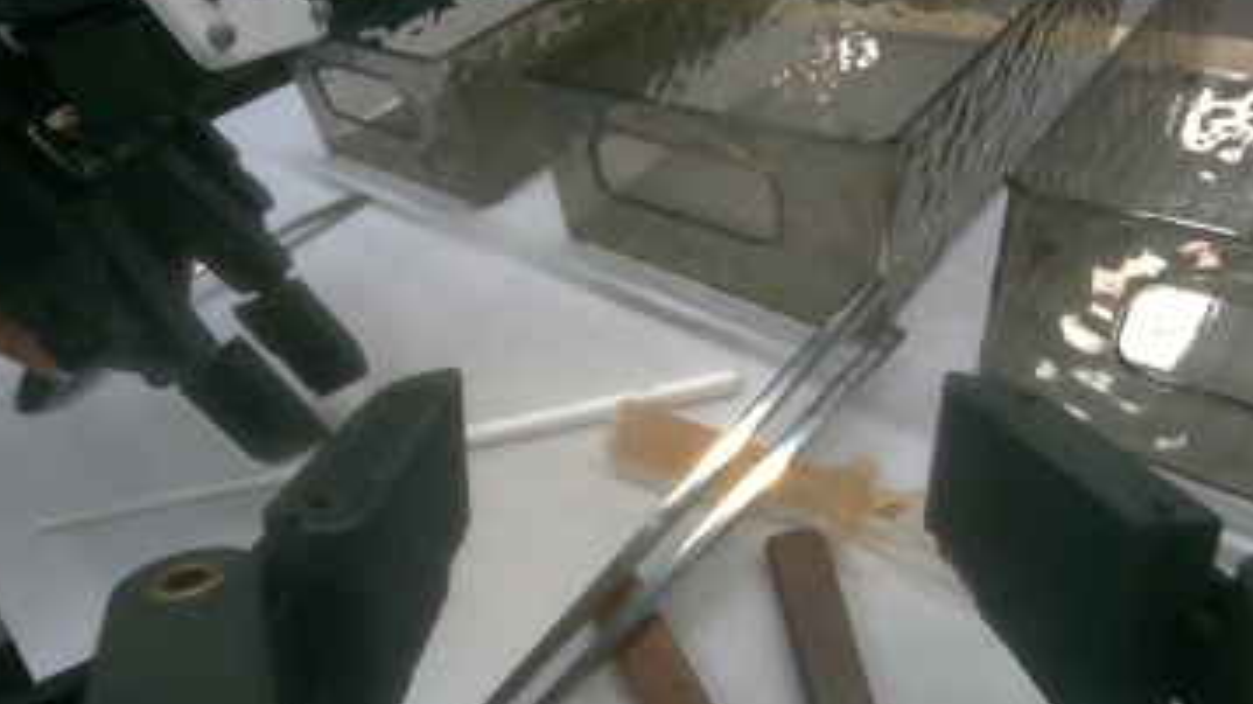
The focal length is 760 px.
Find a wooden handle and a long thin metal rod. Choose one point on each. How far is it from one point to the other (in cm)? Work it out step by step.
Wooden handle: pixel (817, 625), depth: about 18.5 cm
Long thin metal rod: pixel (862, 295), depth: about 24.7 cm
Gap across the image: about 9.1 cm
Depth gap = 24.7 - 18.5 = 6.2 cm
Distance = sqrt(gap across the image^2 + depth gap^2) = sqrt(9.1^2 + 6.2^2) = 11.0 cm
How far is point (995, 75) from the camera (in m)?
0.26
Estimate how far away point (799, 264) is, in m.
0.26
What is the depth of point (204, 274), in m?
0.37
